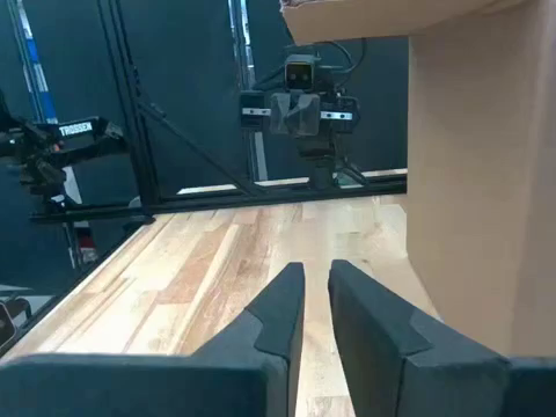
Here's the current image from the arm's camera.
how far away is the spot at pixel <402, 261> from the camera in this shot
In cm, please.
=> Roughly 49.5 cm from the viewpoint.
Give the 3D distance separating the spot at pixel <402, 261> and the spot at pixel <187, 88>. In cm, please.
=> It's about 62.1 cm.
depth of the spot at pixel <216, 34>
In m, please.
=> 0.815 m.
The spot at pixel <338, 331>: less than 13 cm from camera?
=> yes
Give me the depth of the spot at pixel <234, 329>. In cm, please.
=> Roughly 6.5 cm.
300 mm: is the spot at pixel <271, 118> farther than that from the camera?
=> yes
